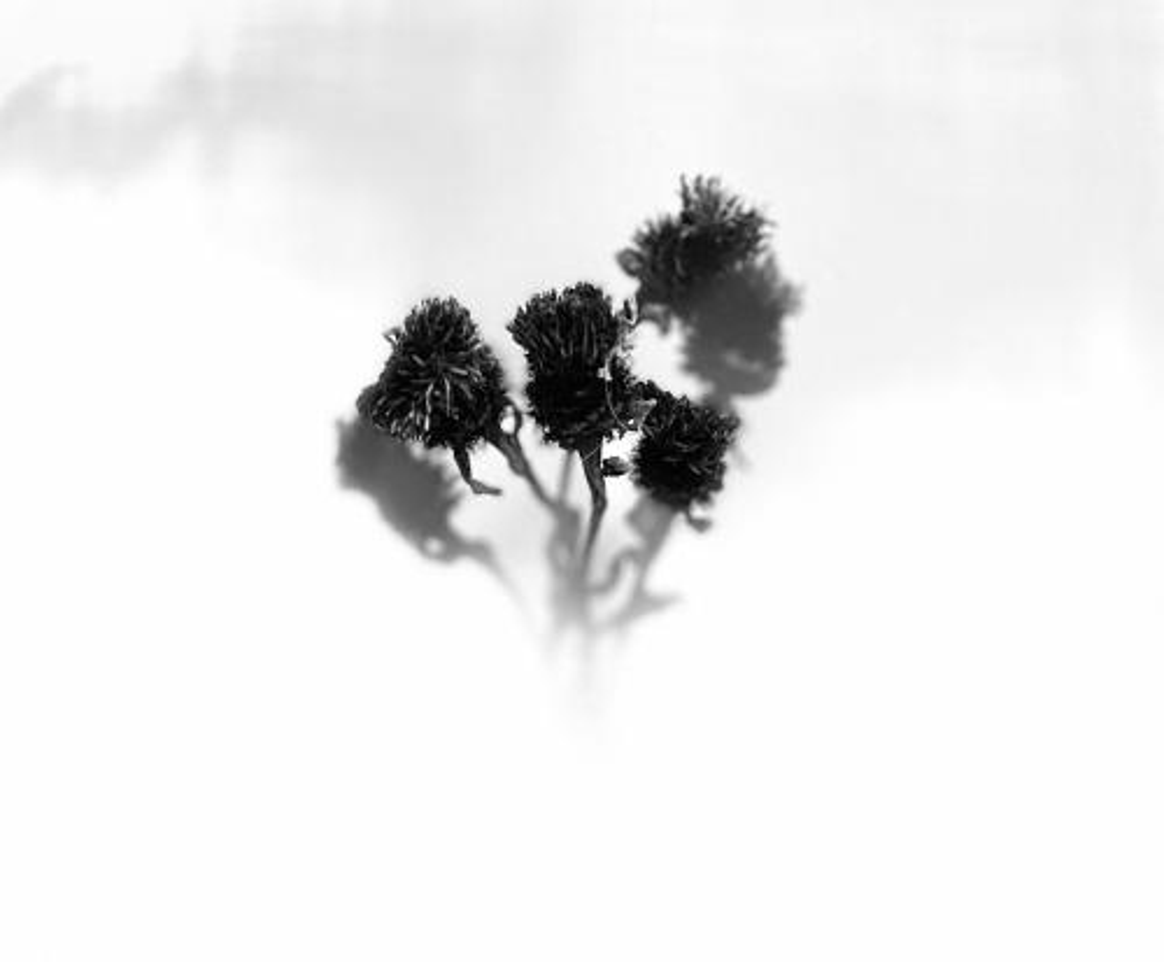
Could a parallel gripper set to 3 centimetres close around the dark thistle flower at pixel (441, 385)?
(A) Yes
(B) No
(A)
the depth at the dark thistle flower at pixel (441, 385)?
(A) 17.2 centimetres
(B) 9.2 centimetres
(A)
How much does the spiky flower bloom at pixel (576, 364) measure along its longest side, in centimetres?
1.5 centimetres.
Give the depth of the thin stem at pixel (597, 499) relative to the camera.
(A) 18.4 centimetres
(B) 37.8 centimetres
(A)
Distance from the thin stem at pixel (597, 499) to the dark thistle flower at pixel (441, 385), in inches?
0.9 inches.
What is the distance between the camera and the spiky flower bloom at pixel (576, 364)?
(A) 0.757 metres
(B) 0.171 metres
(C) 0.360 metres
(B)
